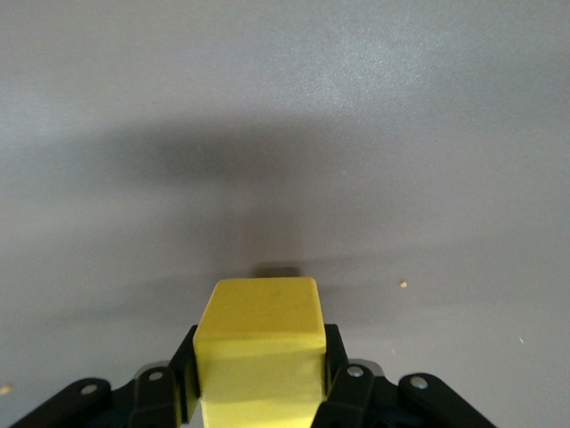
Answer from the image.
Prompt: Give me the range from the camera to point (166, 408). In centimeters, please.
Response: About 9.1 centimeters from the camera.

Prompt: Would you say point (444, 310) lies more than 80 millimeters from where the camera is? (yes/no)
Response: Yes

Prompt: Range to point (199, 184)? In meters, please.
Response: That's 0.175 meters.

